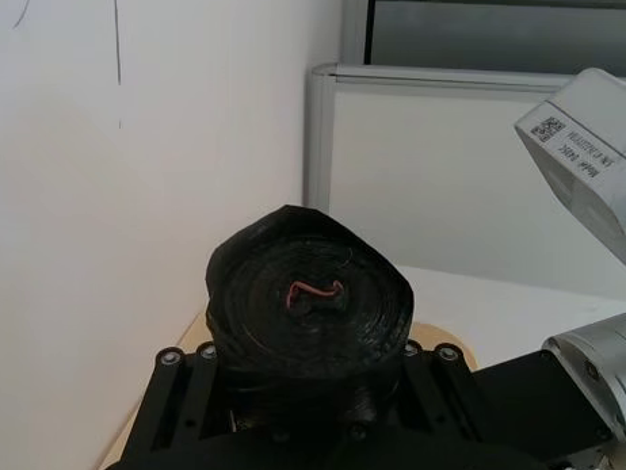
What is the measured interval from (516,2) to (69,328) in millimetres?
935

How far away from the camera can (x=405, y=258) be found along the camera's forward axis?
0.80 metres

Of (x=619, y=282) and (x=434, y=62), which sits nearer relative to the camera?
(x=619, y=282)

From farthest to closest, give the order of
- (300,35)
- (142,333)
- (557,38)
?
(557,38) > (300,35) > (142,333)

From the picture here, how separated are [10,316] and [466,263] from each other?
2.131 feet

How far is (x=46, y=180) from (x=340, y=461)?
0.21 m

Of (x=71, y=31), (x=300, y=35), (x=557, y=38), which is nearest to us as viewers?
(x=71, y=31)

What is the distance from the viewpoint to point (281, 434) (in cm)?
12.6

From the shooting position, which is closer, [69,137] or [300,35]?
[69,137]

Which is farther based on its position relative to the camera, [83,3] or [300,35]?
[300,35]

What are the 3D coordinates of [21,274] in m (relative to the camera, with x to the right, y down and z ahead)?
(-0.143, 0.019, 0.253)

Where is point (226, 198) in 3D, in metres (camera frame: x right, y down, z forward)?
(-0.082, -0.034, 0.508)

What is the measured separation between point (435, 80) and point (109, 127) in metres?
0.49

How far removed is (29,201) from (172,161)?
0.485ft

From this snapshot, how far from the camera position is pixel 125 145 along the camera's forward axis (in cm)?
32.1

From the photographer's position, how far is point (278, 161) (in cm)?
65.7

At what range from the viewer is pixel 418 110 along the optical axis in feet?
2.34

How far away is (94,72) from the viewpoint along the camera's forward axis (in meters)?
0.28

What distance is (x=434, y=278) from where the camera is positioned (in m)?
0.74

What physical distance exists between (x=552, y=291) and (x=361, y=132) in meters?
0.34

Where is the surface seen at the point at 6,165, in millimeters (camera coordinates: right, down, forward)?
(-136, -31, 230)

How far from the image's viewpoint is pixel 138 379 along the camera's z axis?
1.305 feet

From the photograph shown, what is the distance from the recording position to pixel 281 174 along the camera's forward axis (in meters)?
0.69
